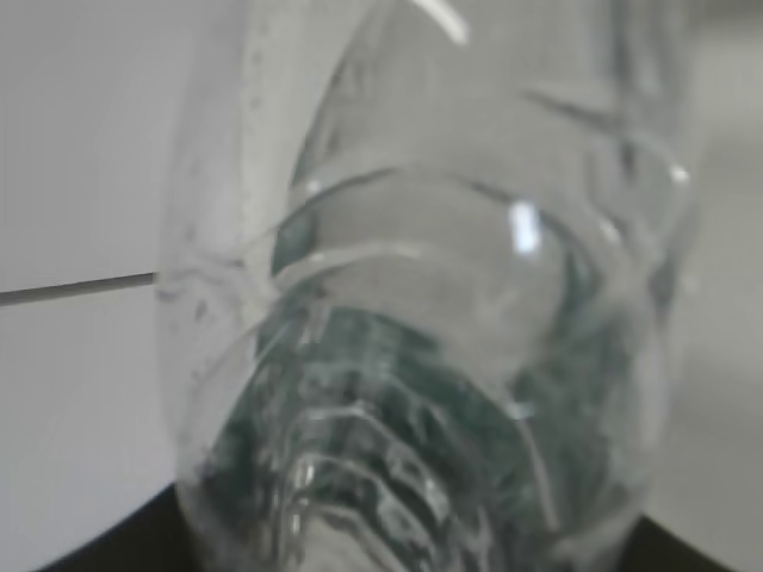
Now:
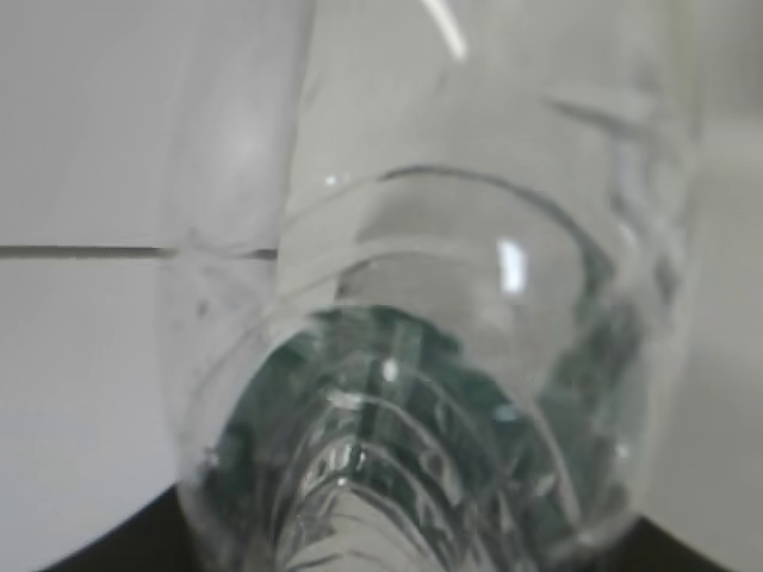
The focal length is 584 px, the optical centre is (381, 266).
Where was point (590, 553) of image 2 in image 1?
on the gripper
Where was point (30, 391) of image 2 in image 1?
[13, 445]
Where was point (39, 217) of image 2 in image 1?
out of view
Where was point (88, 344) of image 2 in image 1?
[67, 387]
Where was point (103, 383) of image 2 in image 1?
[89, 425]
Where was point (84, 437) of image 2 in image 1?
[79, 485]
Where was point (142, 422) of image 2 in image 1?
[138, 459]
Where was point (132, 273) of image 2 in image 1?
[100, 306]
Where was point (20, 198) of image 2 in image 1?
out of view
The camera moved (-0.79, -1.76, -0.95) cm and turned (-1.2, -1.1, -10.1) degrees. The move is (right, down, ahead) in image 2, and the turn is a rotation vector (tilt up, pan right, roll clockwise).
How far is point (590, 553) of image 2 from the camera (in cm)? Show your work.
In image 1: it moves with the camera, so can't triangulate
Estimated depth: about 7.0 cm
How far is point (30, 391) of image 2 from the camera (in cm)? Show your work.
In image 1: (13, 445)
Lens distortion: small
Without the rotation = (13, 445) rotated by (1.2, 1.1, 10.1) degrees = (6, 365)
Disparity in y = 365 - 391 = -26 px
Pixels from centre = 365 - 266 = 99 px
Depth = (focal length * move down - pixels from centre * move ahead) / disparity = (584 * (-1.76) - 99 * (-0.95)) / (-26) = (-1027.84 - (-94.05)) / (-26) = -933.79 / (-26) = 35.9 cm
